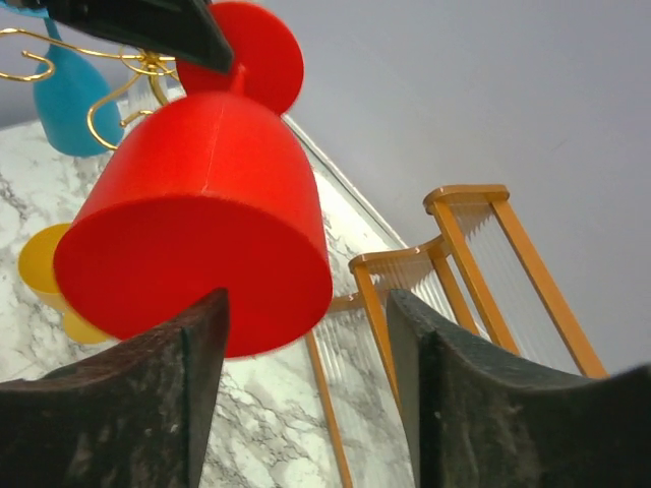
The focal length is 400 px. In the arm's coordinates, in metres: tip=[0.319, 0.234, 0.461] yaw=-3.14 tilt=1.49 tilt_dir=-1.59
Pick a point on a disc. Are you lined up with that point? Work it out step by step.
Disc: at (265, 46)
Spot straight below the gripper: (309, 294)
Gap right in the image ≈ -0.029 m
Gap up in the image ≈ 0.151 m
Image right, in the arm's axes = (cos(yaw), sin(yaw)) = (cos(-3.14), sin(-3.14)) = (-1.000, -0.002)
Image up, in the arm's axes = (-sin(yaw), cos(yaw)) = (0.002, -1.000)
Move = gap right × image right + gap up × image up = -0.029 × (-1.000, -0.002) + 0.151 × (0.002, -1.000) = (0.029, -0.151) m
Target = tip + move = (0.319, 0.234) + (0.029, -0.151) = (0.348, 0.083) m
Length of the move = √(0.029² + (-0.151)²) = 0.154 m
Lined up (within 0.02 m)? 0.154 ≥ 0.02, so no
